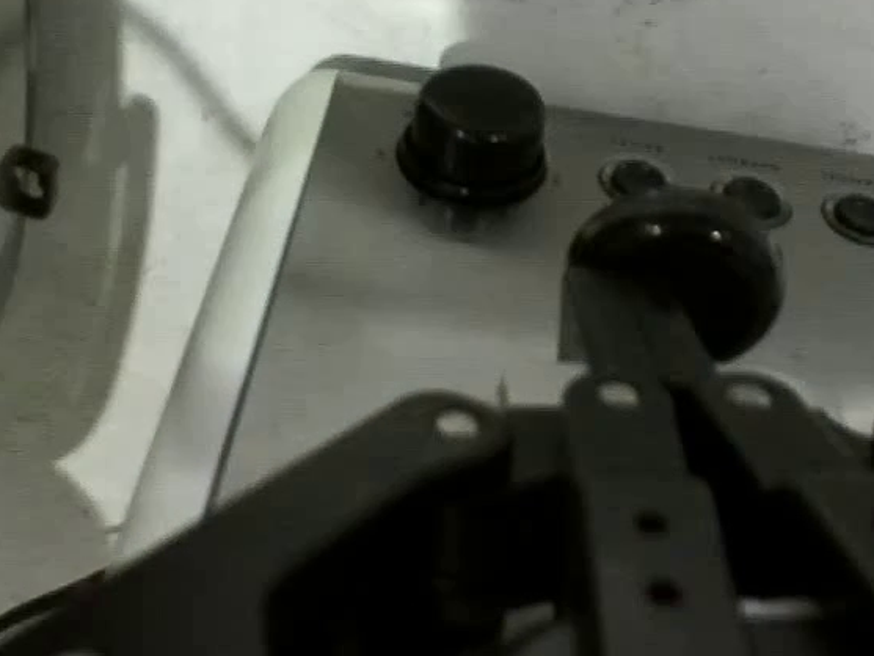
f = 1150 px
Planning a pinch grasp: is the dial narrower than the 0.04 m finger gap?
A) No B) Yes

B)

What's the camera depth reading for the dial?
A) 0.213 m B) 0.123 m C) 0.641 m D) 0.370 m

A)

